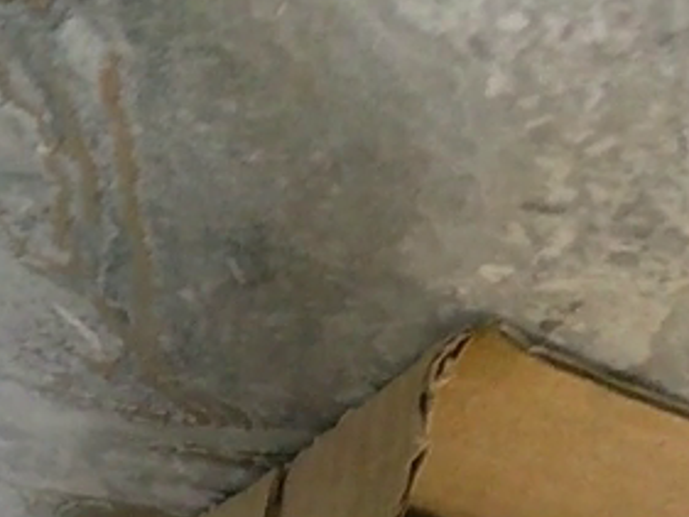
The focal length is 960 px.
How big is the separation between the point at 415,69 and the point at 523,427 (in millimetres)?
52

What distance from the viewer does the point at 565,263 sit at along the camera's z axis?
89 mm

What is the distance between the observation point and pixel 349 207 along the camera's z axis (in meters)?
0.087

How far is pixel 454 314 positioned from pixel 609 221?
0.070 ft

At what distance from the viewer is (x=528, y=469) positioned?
11.4 cm

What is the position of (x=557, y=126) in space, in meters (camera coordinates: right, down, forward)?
(0.016, -0.010, 0.075)

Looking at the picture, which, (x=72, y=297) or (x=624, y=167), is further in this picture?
(x=72, y=297)

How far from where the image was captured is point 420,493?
118 millimetres

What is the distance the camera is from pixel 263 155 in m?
0.083

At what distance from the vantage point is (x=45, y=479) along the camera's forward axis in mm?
158

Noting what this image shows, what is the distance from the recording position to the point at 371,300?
99mm

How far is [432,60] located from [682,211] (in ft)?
0.086

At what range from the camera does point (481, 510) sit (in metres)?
0.120

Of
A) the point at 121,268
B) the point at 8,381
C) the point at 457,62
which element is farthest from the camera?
the point at 8,381

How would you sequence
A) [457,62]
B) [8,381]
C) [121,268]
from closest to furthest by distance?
[457,62] → [121,268] → [8,381]

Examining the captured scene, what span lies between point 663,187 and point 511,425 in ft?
0.130

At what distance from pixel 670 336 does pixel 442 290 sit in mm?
23

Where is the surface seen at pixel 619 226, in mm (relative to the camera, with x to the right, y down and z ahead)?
(24, -3, 84)

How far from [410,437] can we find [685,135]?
0.146 ft

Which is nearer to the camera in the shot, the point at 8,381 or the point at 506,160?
the point at 506,160

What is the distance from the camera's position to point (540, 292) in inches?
3.68

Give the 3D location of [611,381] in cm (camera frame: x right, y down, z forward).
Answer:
(2.8, 1.3, 10.5)

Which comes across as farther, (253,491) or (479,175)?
(253,491)
